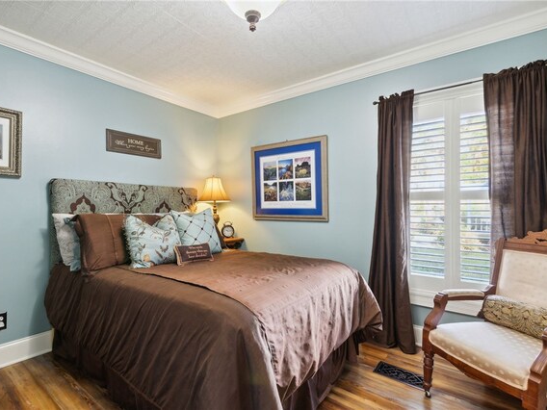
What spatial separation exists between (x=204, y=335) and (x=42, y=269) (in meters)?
1.97

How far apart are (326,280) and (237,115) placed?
106 inches

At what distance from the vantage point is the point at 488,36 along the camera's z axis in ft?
7.52

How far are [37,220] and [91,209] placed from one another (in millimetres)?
404

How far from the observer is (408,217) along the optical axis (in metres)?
2.59

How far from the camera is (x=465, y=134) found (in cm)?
241

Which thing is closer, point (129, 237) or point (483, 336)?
point (483, 336)

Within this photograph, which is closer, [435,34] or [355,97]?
[435,34]

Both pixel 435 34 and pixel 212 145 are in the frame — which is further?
pixel 212 145

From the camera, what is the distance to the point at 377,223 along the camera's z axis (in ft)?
8.80

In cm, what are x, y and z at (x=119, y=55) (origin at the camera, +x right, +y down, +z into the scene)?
(-138, -134, 255)

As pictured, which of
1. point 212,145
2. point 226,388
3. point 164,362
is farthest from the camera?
point 212,145

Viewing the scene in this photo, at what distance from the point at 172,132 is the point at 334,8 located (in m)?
2.21

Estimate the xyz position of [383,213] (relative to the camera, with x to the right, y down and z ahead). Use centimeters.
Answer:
(99, 7, 264)

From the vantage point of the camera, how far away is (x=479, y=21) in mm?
2217

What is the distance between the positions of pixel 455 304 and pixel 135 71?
3.63 meters

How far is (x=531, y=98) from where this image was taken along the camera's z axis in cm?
208

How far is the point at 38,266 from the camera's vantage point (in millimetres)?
2350

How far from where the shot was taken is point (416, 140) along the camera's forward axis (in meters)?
2.63

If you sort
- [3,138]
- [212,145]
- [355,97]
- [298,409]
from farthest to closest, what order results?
[212,145] > [355,97] > [3,138] > [298,409]

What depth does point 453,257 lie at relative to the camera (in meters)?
2.47

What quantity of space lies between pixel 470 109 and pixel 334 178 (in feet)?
4.15

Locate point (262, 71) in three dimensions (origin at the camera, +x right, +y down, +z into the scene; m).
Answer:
(-0.12, -1.36, 2.94)
